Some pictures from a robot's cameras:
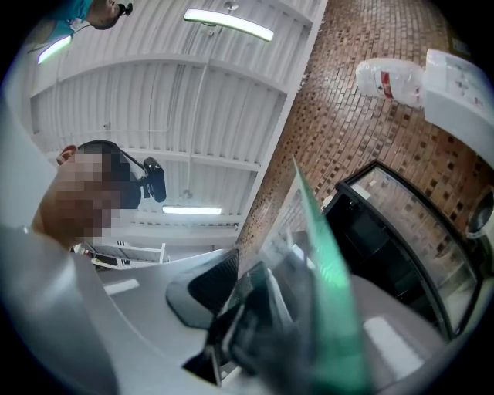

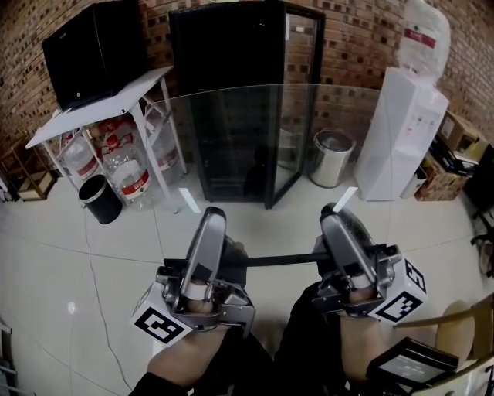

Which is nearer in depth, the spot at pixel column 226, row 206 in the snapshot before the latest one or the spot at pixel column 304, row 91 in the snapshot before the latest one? the spot at pixel column 304, row 91 in the snapshot before the latest one
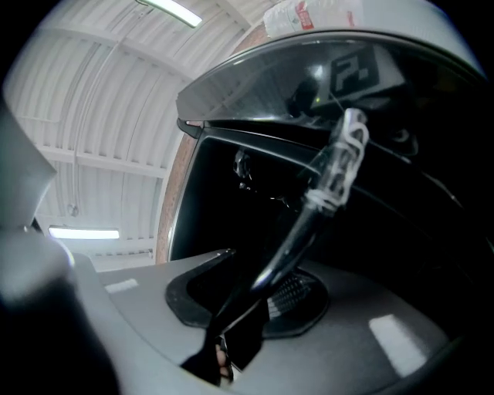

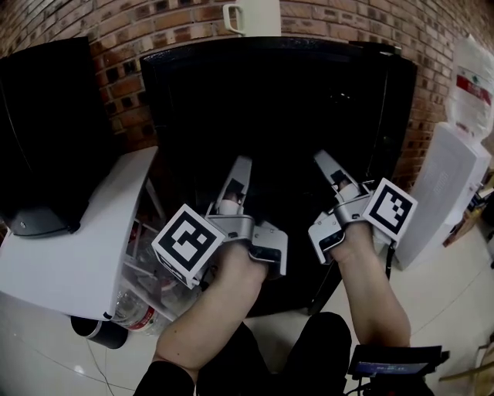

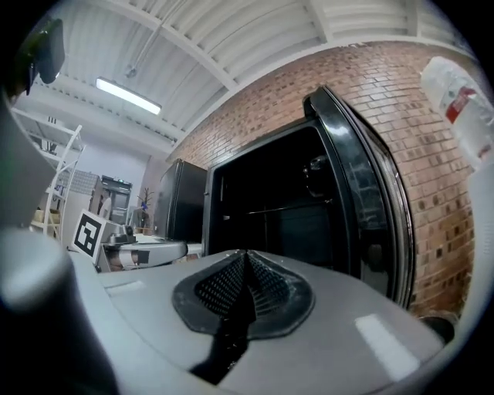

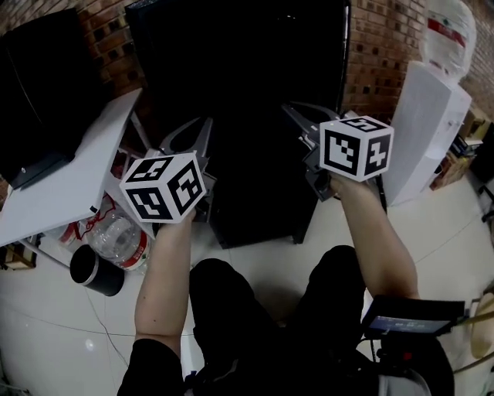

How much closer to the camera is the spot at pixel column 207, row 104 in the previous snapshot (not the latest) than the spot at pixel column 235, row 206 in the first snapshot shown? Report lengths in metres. 1.29m
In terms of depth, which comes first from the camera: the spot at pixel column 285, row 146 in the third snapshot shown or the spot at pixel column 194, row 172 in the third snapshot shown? the spot at pixel column 285, row 146 in the third snapshot shown
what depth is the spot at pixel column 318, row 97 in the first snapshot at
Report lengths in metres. 1.01m
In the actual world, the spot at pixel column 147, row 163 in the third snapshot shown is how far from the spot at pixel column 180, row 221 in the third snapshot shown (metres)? 1.96m
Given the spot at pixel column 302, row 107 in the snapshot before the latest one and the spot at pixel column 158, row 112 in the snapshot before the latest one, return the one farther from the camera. the spot at pixel column 158, row 112 in the snapshot before the latest one
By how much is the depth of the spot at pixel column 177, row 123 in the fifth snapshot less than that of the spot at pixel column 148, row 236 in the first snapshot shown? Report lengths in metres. 0.34m
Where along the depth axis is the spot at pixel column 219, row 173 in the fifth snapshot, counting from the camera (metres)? 0.38m
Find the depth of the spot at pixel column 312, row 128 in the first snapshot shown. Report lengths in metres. 1.14m
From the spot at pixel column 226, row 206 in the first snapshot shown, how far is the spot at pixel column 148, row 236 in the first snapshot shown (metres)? 2.21m
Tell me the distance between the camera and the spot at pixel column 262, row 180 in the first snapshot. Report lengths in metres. 2.14m
